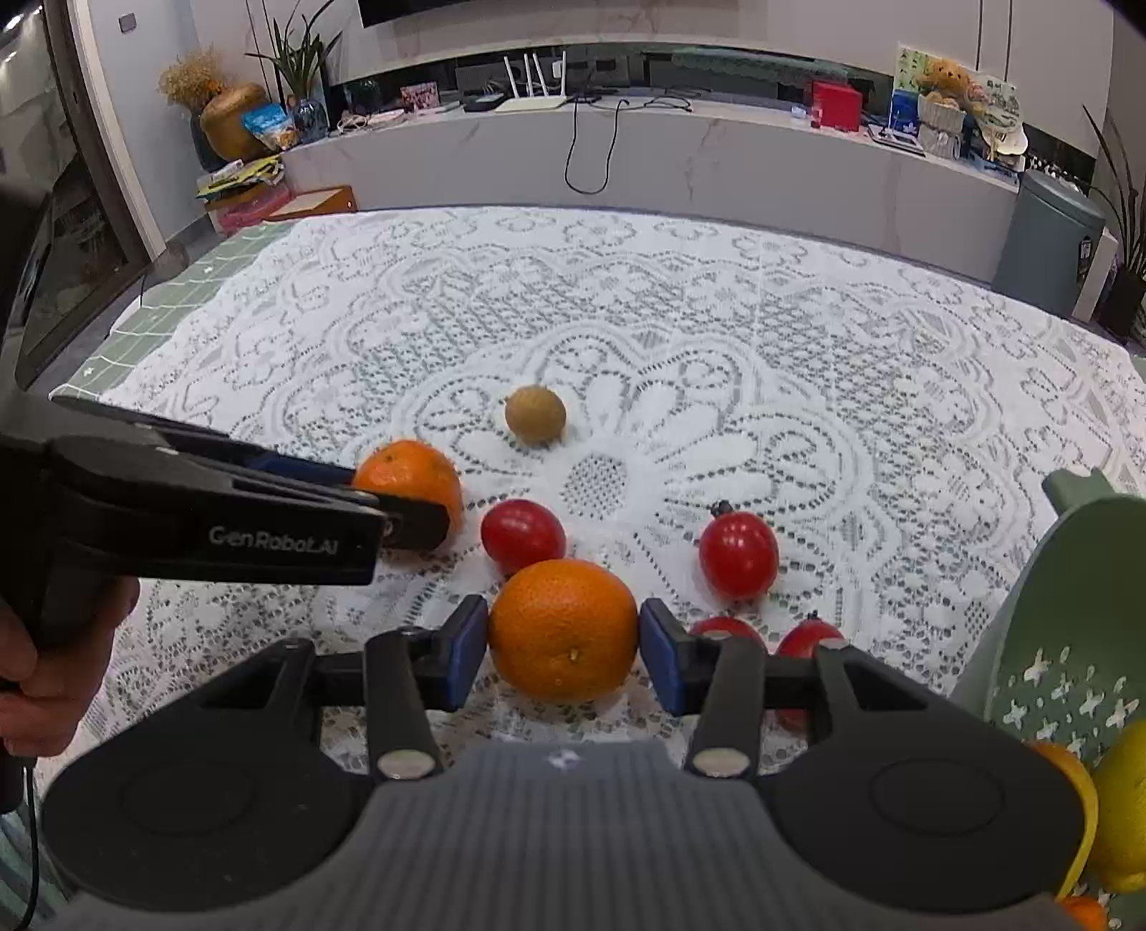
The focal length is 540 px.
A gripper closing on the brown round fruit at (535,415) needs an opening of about 29 mm.
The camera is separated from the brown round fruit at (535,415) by 242 mm.
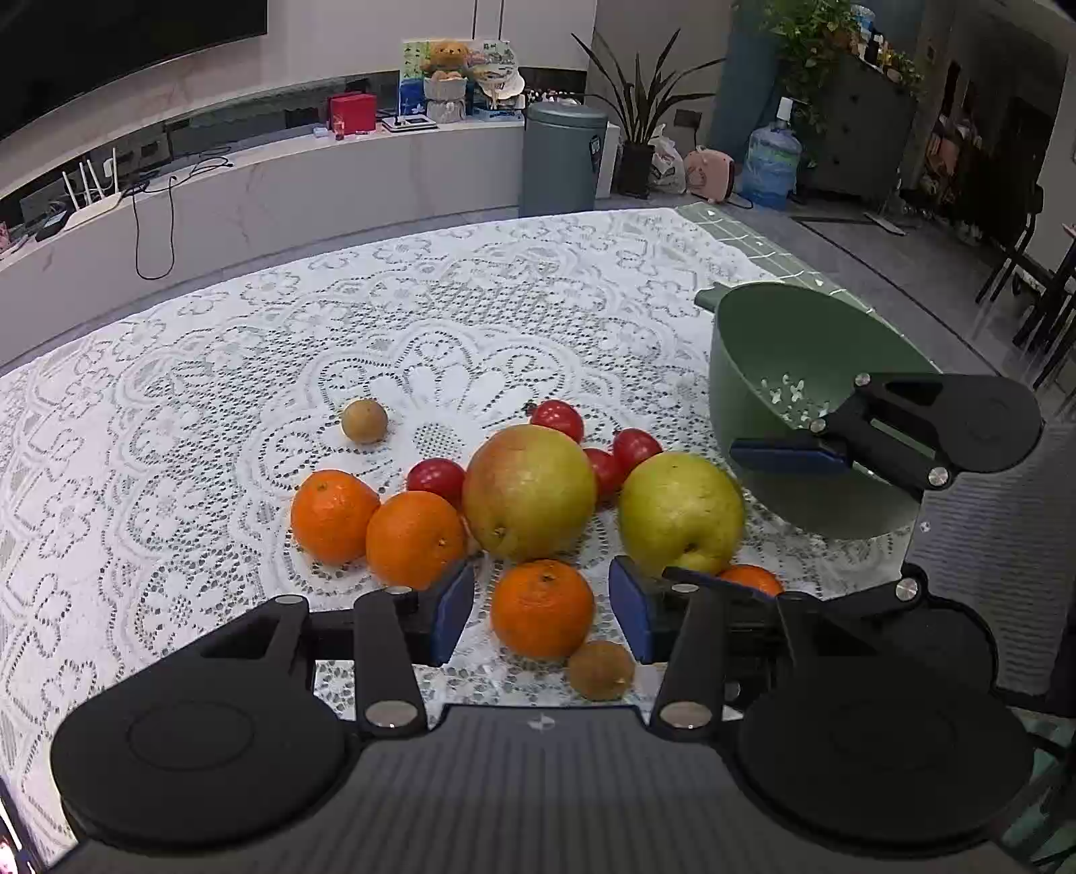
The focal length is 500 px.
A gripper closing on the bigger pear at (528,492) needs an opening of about 62 mm.
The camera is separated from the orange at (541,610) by 196 mm.
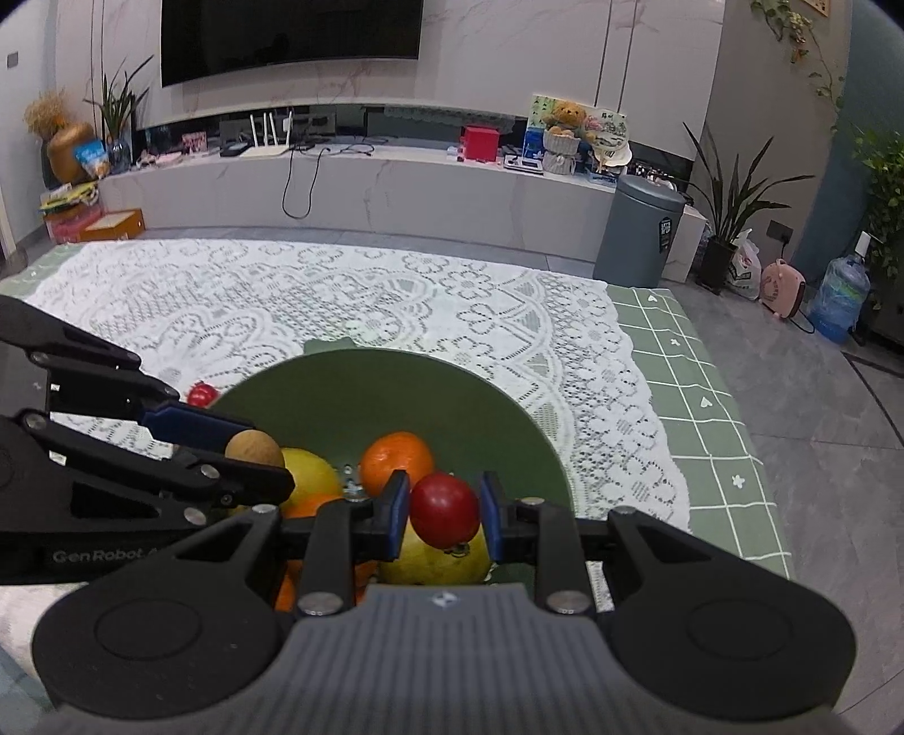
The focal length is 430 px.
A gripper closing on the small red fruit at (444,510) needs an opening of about 28 mm.
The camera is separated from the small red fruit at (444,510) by 140 mm.
